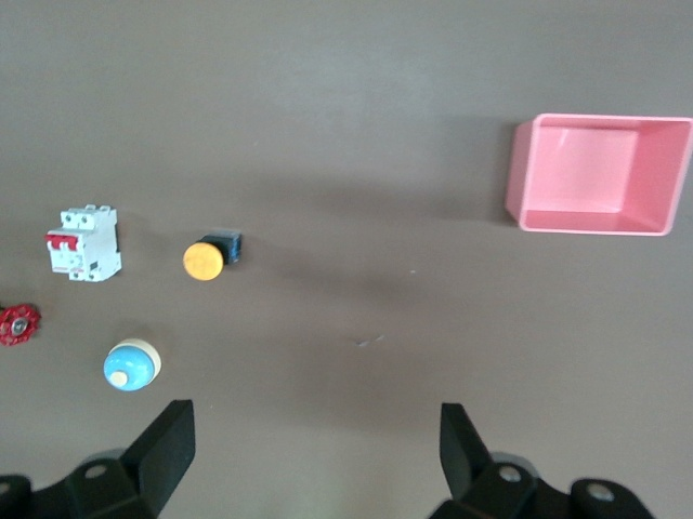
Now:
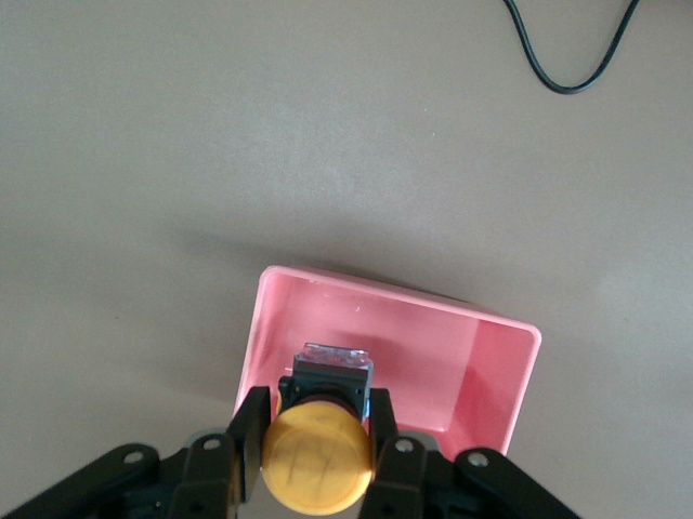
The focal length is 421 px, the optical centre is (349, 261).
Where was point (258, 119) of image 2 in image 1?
[485, 32]
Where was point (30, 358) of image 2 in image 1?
[359, 214]
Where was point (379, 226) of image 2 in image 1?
[567, 86]
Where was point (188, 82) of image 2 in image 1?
[439, 17]
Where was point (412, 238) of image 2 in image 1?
[589, 89]
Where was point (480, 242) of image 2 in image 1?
[633, 83]
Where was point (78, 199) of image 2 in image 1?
[377, 108]
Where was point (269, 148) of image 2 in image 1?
[494, 50]
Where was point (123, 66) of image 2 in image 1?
[397, 15]
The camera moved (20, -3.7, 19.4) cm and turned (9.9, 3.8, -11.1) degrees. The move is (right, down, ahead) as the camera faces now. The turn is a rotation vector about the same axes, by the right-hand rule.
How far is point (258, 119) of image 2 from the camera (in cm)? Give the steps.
Same point in image 1: (485, 32)
Lens distortion: small
With the camera's turn undone = (485, 32) rotated by (-9.9, -3.8, 11.1) degrees = (478, 147)
Parallax in x = 478 - 258 = 220 px
Pixels from centre = 478 - 349 = 129 px
Depth = (focal length * move right - pixels from centre * move ahead) / parallax = (421 * 20 - 129 * 19.4) / 220 = (8420 - 2502.6) / 220 = 5917.4 / 220 = 26.9 cm
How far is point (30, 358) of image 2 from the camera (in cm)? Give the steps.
Same point in image 1: (359, 214)
Lens distortion: small
With the camera's turn undone = (359, 214) rotated by (-9.9, -3.8, 11.1) degrees = (333, 287)
Parallax in x = 333 - 30 = 303 px
Pixels from centre = 333 - 349 = -16 px
Depth = (focal length * move right - pixels from centre * move ahead) / parallax = (421 * 20 - (-16) * 19.4) / 303 = (8420 - (-310.4)) / 303 = 8730.4 / 303 = 28.8 cm
